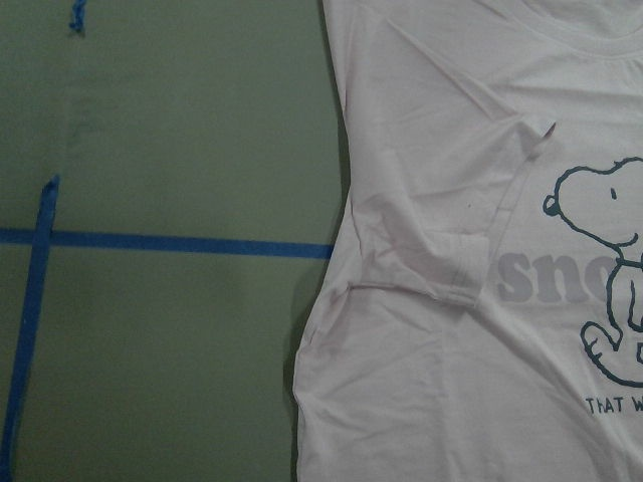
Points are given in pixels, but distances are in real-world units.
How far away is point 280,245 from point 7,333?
6.72 inches

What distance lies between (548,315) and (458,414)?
9.5 cm

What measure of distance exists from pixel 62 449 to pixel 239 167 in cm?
20.0

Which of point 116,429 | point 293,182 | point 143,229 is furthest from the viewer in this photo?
point 293,182

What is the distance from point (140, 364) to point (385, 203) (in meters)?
0.189

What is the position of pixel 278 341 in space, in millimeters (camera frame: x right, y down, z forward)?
(-28, 63, 298)

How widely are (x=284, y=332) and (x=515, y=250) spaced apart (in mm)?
174

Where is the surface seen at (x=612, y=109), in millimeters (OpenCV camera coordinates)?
(231, -106, 370)

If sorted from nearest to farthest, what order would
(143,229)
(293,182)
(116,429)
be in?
(116,429) → (143,229) → (293,182)

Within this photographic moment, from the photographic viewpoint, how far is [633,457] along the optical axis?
31.7cm

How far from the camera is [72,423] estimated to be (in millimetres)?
271

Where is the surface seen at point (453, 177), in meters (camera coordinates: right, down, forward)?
(0.095, -0.048, 0.337)

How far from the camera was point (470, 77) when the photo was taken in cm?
35.7

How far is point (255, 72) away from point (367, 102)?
0.271 feet

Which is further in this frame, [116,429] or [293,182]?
[293,182]

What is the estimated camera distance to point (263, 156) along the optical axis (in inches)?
12.61

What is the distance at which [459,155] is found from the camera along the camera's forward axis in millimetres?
341

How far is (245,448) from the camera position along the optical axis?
28.3 cm

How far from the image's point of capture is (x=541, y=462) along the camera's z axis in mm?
306

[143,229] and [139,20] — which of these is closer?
[143,229]

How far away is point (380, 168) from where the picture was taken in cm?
32.9

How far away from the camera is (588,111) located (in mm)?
366

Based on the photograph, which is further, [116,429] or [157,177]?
[157,177]
